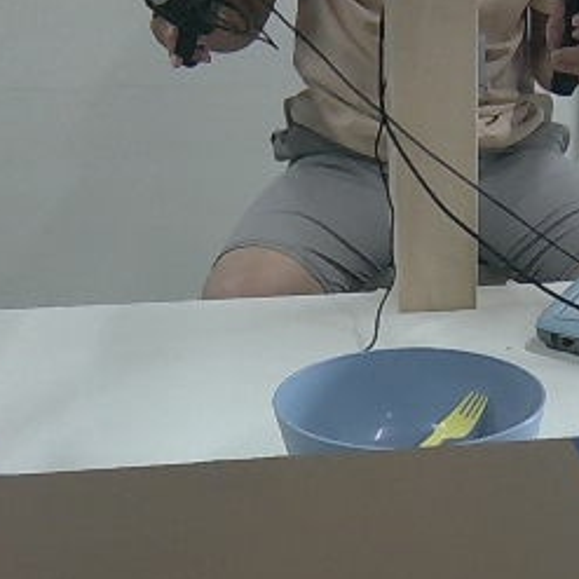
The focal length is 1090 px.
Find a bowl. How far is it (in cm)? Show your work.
Position in the image: (369, 399)
Opposite edges: (275, 407), (542, 389)
Size in pixels = √((542 - 275)² + (407 - 389)²) = 268 px
Real size ≈ 19.5 cm
Distance = focal length · real size / size in pixels = 1090 · 19.5 / 268 = 79.3 cm
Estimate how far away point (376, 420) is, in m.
0.847
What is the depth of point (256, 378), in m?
1.073
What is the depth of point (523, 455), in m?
0.674
